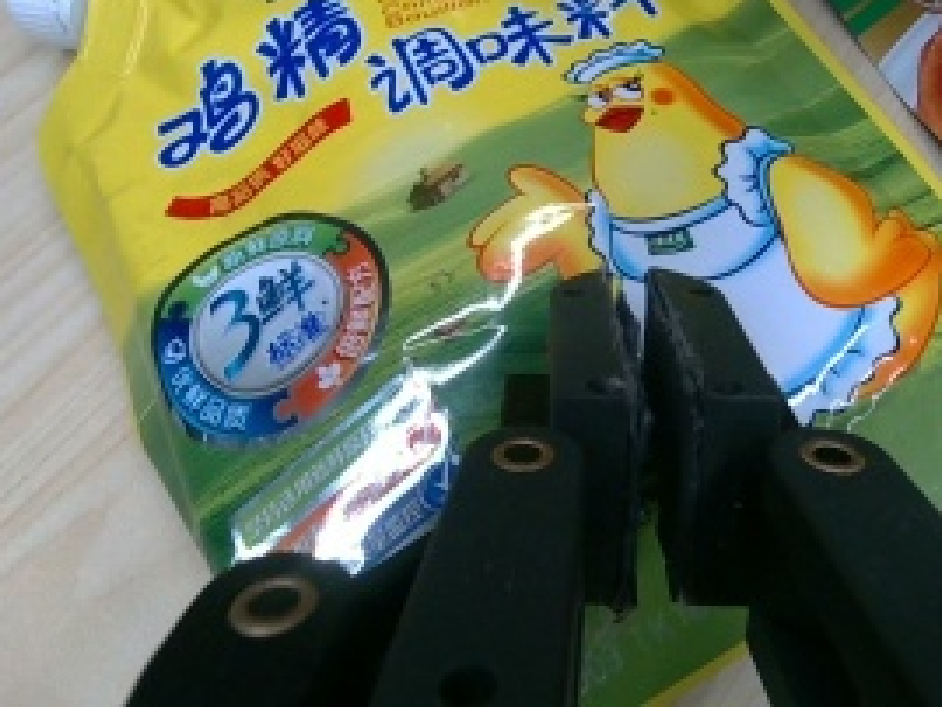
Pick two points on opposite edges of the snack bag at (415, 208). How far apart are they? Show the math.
Real size ~ 16.0 cm
Endpoints: (79, 242), (916, 159)
Size in the image = sqrt((916 - 79)**2 + (242 - 159)**2) = 841 px
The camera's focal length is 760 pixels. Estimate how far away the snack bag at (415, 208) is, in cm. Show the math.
Distance from the camera = focal length * real size / size in the image = 760 * 16.0 / 841 = 14.5 cm
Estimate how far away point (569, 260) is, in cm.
11.3
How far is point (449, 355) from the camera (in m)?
0.112
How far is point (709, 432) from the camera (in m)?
0.073
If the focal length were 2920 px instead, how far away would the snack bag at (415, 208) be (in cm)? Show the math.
Distance from the camera = focal length * real size / size in the image = 2920 * 16.0 / 841 = 55.6 cm
